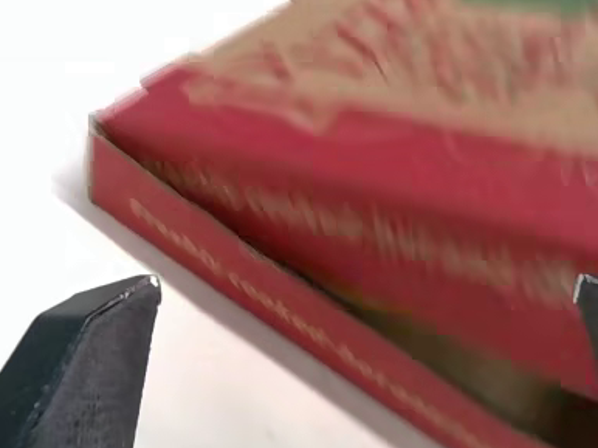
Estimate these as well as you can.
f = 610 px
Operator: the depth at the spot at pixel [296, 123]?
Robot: About 20.1 cm
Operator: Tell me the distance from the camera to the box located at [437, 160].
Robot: About 17.8 cm
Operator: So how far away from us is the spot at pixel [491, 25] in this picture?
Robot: About 24.9 cm
